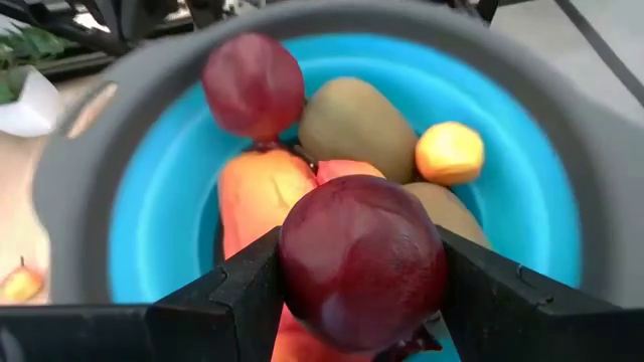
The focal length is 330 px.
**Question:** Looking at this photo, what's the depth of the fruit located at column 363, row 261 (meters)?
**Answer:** Around 0.077 m.

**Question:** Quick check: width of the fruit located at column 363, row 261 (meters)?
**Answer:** 0.044 m, roughly.

